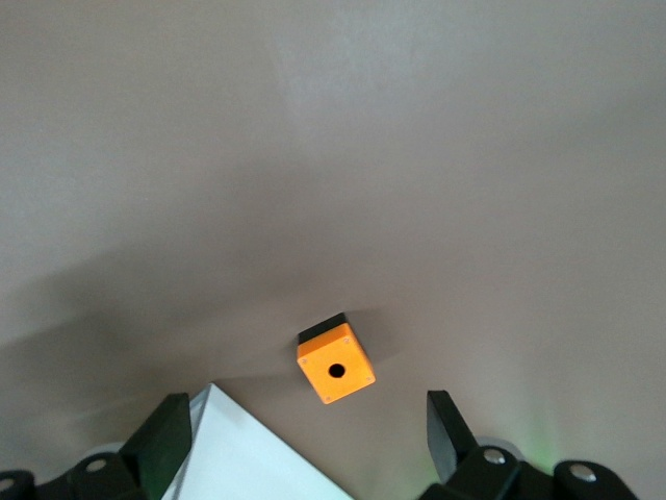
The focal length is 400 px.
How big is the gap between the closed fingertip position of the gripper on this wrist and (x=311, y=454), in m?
0.52

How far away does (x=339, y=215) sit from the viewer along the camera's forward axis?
50.2 centimetres

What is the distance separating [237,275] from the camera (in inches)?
20.38

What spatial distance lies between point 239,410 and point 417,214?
0.37 m

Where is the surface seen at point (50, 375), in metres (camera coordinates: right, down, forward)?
(-0.387, 0.168, 0.542)

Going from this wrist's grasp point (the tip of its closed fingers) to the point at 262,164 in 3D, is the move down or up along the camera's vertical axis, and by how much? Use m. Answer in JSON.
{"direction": "up", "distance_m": 0.163}

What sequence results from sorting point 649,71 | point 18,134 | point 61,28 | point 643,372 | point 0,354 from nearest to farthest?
point 61,28 < point 18,134 < point 649,71 < point 0,354 < point 643,372

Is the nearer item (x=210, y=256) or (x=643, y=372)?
(x=210, y=256)

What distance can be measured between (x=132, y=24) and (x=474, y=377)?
0.62 m

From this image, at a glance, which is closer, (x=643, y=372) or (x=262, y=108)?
(x=262, y=108)

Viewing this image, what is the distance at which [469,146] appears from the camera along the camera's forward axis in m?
0.49

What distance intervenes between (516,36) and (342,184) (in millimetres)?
257

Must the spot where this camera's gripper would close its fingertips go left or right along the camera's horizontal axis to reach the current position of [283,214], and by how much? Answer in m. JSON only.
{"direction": "left", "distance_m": 0.053}

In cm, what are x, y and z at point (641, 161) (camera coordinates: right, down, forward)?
(39.1, -11.5, 51.0)

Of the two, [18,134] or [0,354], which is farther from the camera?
[0,354]

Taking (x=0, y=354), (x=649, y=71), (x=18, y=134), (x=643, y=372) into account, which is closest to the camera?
(x=18, y=134)

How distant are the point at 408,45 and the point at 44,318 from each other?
56.0 centimetres

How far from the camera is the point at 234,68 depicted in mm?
440

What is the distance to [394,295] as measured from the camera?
544 millimetres

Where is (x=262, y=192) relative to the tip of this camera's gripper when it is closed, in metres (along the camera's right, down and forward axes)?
(-0.077, -0.131, 0.322)

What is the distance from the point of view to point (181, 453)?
309mm

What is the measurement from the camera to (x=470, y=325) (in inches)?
22.40

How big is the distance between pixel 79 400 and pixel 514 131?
67.9 cm

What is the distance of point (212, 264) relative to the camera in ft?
1.68

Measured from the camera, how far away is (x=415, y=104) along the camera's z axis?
0.47 metres

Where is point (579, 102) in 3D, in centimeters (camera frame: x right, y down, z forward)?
(29.3, -17.9, 48.0)

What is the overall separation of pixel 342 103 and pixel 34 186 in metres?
0.37
